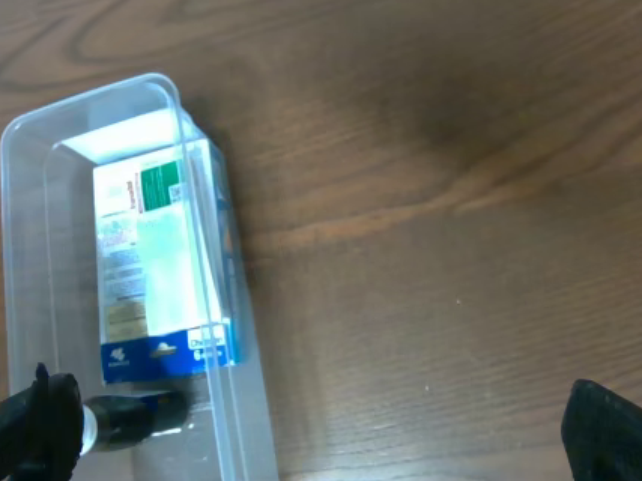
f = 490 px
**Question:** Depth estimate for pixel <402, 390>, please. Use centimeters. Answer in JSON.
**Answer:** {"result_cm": 33.6}

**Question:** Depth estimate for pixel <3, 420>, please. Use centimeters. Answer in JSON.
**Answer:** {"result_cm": 7.6}

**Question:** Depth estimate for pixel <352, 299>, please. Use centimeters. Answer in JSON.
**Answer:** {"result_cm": 35.5}

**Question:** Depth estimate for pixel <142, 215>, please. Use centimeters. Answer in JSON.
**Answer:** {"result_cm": 35.6}

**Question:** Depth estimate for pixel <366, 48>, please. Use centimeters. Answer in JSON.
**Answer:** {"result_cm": 39.0}

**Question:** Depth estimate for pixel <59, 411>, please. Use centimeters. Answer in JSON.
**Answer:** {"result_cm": 8.8}

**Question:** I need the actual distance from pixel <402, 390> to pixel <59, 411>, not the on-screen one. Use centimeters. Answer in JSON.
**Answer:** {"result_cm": 27.8}

